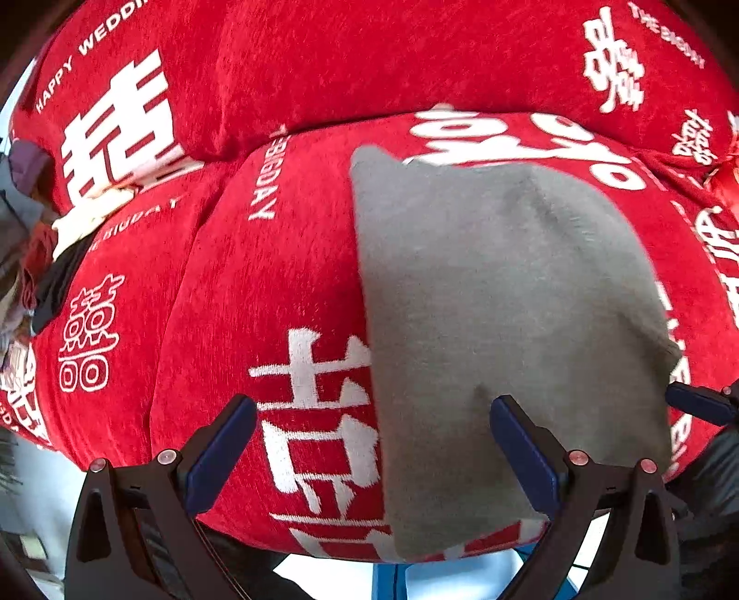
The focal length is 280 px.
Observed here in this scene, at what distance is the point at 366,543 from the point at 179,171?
2.015 feet

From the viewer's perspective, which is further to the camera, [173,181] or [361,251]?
[173,181]

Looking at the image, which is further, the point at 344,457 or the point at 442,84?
the point at 442,84

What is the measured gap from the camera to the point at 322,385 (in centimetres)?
18.1

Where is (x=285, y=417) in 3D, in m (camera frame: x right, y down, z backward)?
(-0.059, 0.069, -0.178)

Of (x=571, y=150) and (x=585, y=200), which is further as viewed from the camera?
(x=571, y=150)

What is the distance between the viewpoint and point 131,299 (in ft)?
0.861

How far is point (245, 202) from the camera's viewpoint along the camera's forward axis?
0.293 meters

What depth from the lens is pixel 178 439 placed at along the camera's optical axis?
19.0 cm

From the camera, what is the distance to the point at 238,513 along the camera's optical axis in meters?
0.169

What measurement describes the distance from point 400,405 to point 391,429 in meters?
0.013

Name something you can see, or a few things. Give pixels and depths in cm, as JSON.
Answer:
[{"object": "grey garment", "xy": [504, 322], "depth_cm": 13.7}, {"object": "red cushion", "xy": [277, 276], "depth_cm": 22.4}]

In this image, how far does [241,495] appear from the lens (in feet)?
0.561

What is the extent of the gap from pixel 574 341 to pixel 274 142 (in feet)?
1.500

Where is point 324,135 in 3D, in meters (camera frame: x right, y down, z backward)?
(-0.068, -0.256, -0.344)

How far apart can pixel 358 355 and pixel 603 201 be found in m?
0.236

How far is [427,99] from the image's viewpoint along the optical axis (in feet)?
1.037

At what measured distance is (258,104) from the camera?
30.0 centimetres
